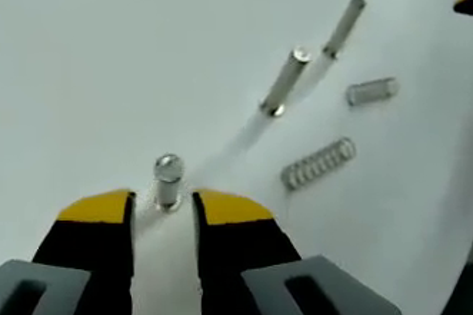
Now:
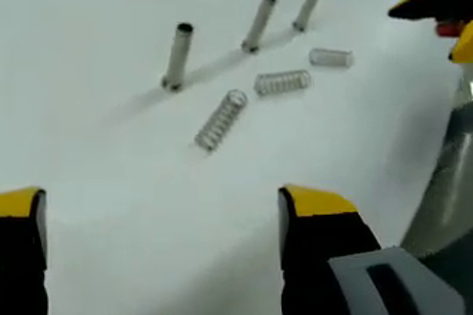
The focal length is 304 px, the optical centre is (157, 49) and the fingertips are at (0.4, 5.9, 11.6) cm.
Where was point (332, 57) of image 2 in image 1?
[371, 92]
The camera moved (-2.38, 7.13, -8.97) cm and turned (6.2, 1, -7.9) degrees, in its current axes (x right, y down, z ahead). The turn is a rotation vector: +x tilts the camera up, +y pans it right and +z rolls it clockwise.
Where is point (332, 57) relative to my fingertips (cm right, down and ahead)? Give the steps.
In image 1: (371, 92)
Lens distortion: too large to triangulate
Estimated depth ≈ 27.7 cm
Right of the camera ≈ 18.1 cm
Down from the camera ≈ 0.8 cm
Offset = (right, down, depth) − fingertips = (18.1, 0.8, 27.7) − (0.4, 5.9, 11.6) = (17.7, -5.1, 16.1) cm
Between the fingers? no
